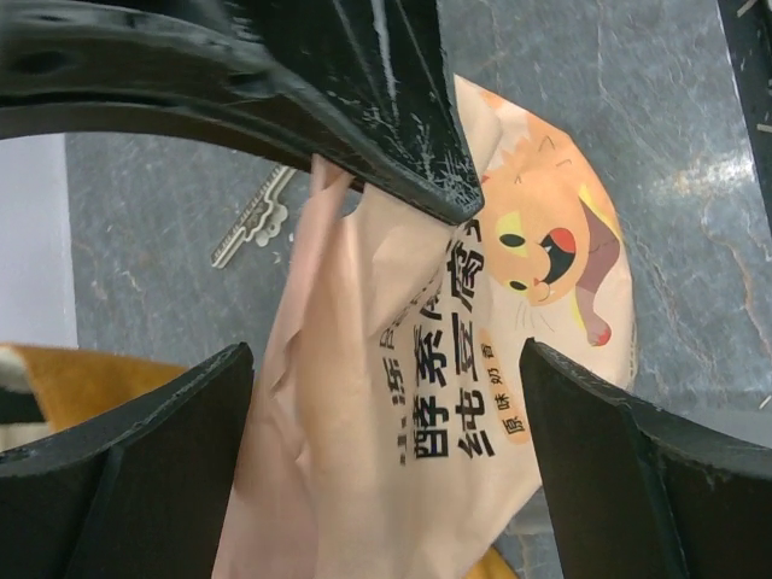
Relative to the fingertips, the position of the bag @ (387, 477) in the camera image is lower.
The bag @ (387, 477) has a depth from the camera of 14cm.
